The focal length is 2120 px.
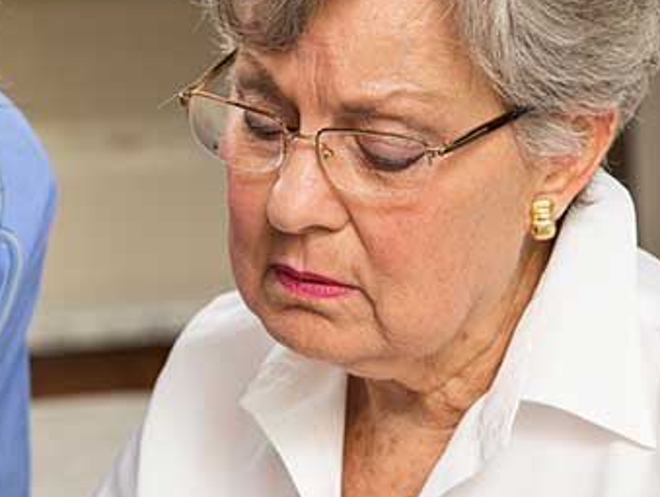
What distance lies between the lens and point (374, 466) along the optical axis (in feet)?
5.13

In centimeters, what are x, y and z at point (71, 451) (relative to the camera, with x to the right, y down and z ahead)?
(-32, 25, 258)

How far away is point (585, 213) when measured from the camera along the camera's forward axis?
60.3 inches

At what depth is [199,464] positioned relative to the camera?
64.5 inches

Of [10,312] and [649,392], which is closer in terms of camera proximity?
[649,392]

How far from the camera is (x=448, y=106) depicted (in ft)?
4.60

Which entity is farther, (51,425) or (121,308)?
(121,308)

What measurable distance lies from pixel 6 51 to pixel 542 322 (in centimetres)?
284

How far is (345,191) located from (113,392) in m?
2.44

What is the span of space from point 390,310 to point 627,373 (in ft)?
0.54

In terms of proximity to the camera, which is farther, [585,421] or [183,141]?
[183,141]

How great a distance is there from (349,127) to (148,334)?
2.44 m

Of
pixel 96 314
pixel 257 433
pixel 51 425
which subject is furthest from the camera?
pixel 96 314

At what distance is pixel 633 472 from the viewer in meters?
1.43

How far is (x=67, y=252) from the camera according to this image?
422 centimetres

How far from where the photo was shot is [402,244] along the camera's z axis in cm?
142

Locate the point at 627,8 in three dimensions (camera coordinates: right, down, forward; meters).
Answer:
(0.20, -0.16, 1.44)

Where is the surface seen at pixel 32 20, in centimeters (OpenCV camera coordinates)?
(-60, -46, 423)

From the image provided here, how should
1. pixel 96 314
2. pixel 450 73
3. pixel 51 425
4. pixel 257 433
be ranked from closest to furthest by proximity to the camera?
pixel 450 73 < pixel 257 433 < pixel 51 425 < pixel 96 314

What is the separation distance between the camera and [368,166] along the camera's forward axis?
55.4 inches

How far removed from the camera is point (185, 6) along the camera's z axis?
434 centimetres

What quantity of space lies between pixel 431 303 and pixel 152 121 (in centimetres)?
292

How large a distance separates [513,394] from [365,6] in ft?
0.95
